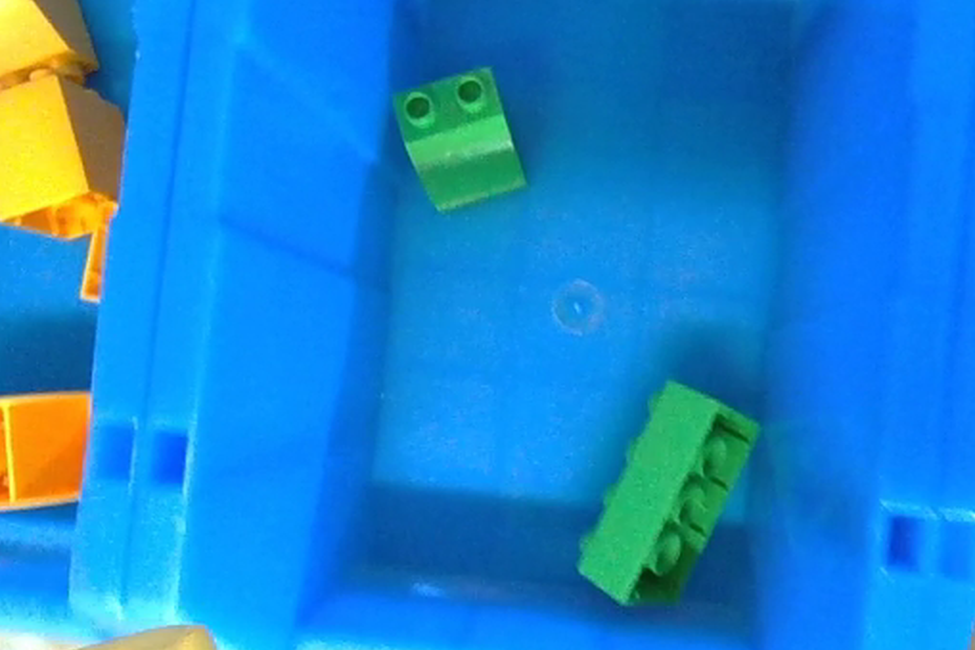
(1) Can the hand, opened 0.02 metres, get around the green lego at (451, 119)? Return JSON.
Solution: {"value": false}
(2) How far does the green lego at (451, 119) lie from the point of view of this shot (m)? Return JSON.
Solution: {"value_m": 0.223}
